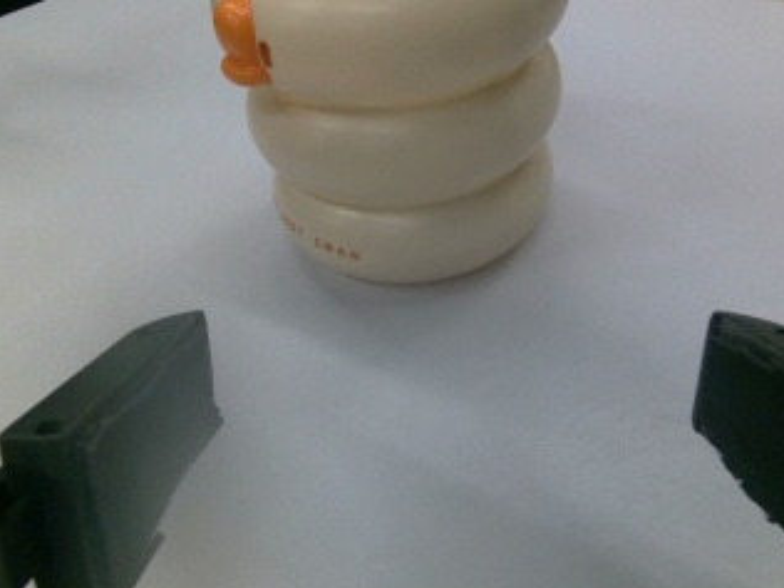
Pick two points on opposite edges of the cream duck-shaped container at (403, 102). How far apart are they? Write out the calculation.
True span: about 8.5 cm
Edge pixels: (256, 141), (542, 141)
Apparent span = 542 - 256 = 286 px
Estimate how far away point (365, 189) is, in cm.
15.4
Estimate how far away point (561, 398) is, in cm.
15.2
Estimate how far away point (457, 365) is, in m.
0.163
